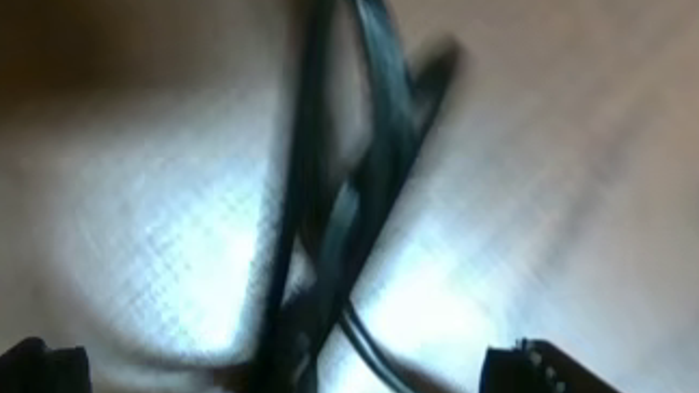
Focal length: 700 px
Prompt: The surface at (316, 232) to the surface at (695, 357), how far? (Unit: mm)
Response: Roughly 138 mm in a straight line.

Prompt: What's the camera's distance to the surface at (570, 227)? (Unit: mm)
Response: 199 mm, roughly.

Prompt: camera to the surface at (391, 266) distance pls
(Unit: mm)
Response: About 180 mm.

